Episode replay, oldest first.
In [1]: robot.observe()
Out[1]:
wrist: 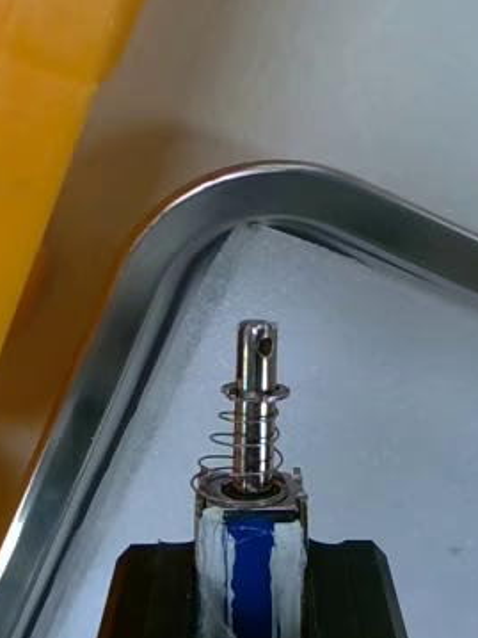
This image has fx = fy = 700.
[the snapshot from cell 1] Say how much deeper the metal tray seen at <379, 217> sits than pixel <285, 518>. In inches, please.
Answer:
2.1 inches.
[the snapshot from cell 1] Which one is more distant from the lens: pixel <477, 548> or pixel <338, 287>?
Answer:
Pixel <477, 548>.
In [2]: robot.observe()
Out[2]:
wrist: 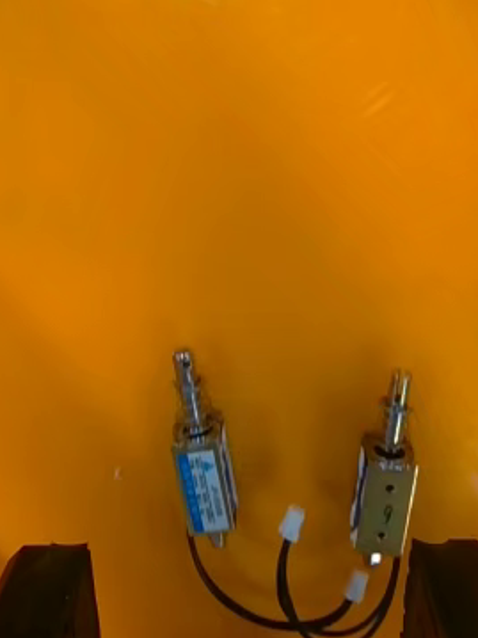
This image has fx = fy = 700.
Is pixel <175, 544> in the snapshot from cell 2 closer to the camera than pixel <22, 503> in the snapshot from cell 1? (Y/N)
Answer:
N.
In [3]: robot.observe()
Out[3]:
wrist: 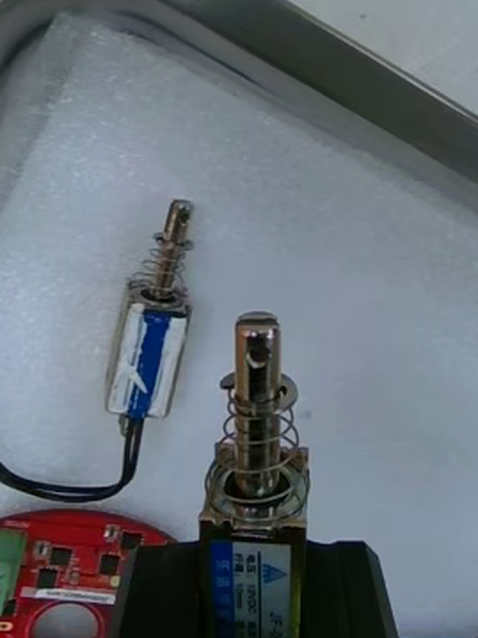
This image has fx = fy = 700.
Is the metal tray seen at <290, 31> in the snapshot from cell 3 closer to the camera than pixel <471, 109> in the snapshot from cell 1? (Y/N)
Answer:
Y.
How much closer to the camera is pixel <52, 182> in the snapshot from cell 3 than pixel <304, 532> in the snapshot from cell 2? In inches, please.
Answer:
2.3 inches.
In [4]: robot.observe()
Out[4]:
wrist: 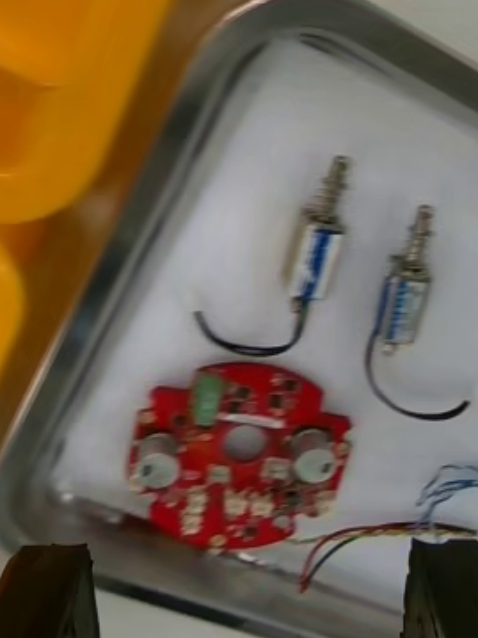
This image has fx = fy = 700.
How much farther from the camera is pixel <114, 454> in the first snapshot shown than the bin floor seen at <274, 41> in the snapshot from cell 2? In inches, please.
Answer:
1.3 inches.
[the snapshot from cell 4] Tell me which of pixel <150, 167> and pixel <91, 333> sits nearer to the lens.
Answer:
Pixel <150, 167>.
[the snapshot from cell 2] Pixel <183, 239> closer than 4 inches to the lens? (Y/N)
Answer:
N.
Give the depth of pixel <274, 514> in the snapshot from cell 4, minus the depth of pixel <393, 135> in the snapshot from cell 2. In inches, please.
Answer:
5.5 inches.
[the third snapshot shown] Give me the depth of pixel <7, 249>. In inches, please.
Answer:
6.5 inches.
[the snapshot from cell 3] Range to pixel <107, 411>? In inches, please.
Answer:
6.8 inches.
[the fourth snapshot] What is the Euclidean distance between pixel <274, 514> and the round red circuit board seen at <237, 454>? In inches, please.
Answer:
1.3 inches.
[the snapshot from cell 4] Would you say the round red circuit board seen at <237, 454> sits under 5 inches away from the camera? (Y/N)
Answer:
N.
